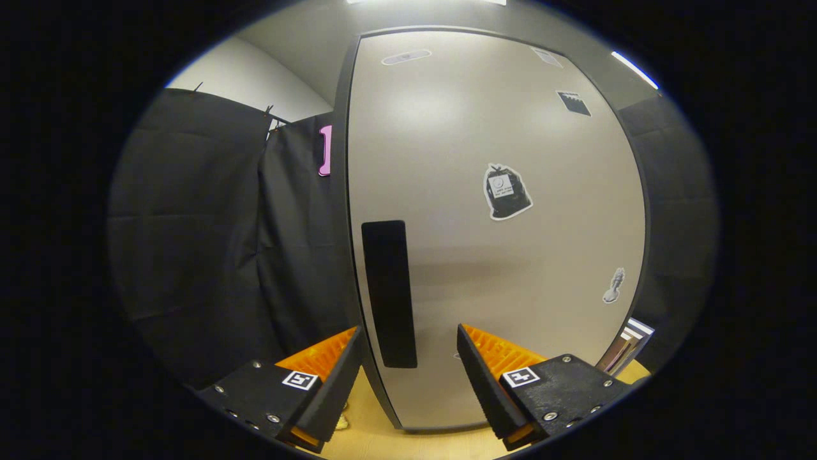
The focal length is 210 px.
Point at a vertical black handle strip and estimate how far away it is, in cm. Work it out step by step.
Position in the image: (389, 294)
Edges: (369, 297), (410, 293)
Size in pixels = √((410 - 369)² + (297 - 293)²) = 41 px
Real size ≈ 3.5 cm
Distance from the camera = focal length · real size / size in pixels = 210 · 3.5 / 41 = 17.9 cm
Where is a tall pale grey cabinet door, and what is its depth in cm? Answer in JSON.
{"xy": [528, 264], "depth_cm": 16.2}
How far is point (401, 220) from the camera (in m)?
0.163
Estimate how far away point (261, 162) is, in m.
0.917
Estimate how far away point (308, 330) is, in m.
0.884
